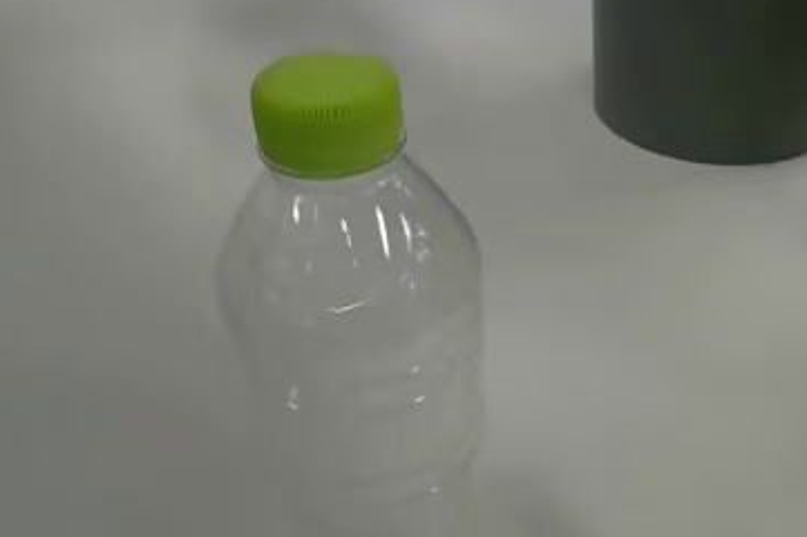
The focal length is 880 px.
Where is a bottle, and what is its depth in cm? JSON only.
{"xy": [354, 305], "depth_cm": 19.1}
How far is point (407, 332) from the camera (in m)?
0.199
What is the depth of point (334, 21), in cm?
71.8
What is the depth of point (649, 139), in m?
0.541
